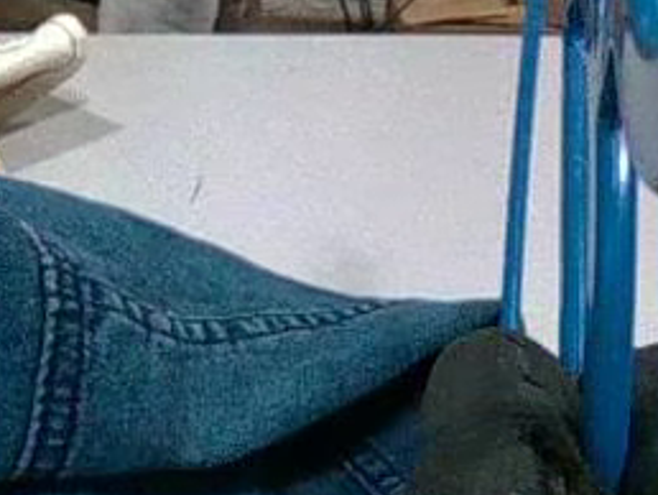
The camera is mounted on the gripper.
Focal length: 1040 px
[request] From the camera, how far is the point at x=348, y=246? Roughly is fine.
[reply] Somewhere near 16 in.
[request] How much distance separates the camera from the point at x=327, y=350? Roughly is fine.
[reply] It's roughly 10 in from the lens.
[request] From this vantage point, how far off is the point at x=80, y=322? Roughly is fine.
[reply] The camera is 9 in from the point at x=80, y=322.
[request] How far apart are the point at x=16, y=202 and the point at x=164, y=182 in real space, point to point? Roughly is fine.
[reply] It's about 9 in.
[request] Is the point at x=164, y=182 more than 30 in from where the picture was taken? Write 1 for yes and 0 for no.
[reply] 0
